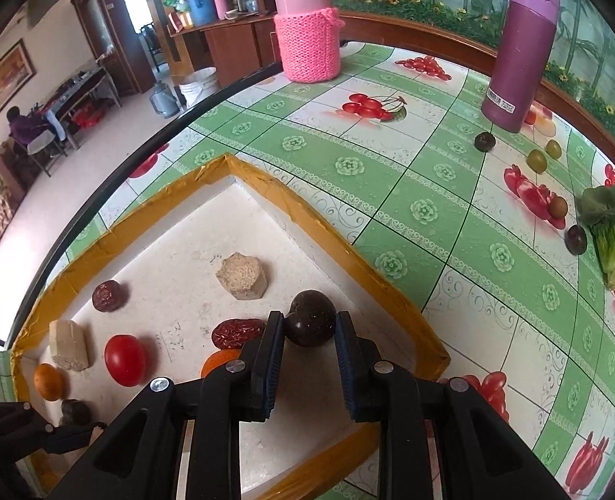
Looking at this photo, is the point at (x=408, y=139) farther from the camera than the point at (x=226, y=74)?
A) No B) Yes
A)
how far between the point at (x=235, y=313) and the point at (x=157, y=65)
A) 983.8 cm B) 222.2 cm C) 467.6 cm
C)
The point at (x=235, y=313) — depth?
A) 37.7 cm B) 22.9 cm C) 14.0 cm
C)
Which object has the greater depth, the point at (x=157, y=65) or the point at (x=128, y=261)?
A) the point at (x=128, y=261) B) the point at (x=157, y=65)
B)
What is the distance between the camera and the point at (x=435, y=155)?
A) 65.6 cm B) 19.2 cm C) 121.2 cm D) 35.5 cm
B)
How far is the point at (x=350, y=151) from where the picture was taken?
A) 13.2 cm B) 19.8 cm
B)
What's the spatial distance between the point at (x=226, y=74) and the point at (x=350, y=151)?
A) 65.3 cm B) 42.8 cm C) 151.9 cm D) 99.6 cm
C)
